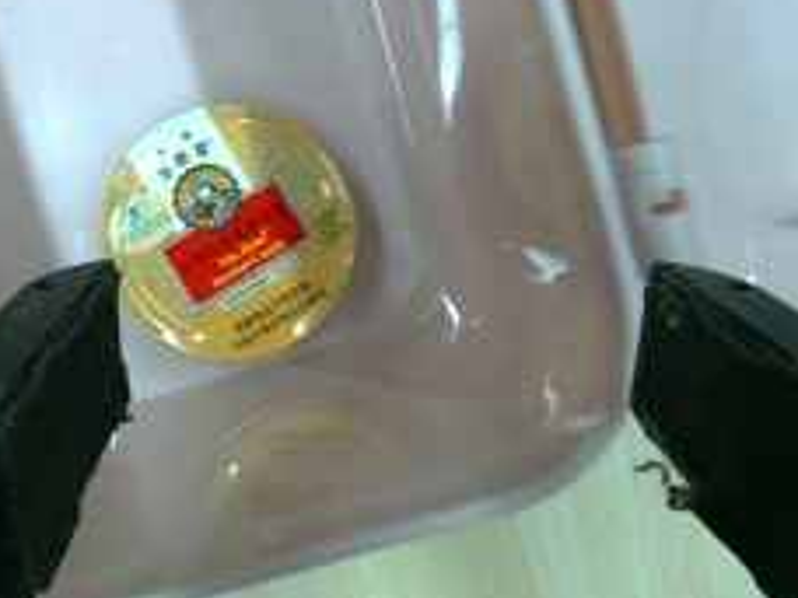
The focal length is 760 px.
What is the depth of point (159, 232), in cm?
20.6
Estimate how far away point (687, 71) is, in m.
0.128
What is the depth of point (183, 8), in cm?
22.6
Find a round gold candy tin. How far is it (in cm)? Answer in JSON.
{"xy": [232, 229], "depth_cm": 20.6}
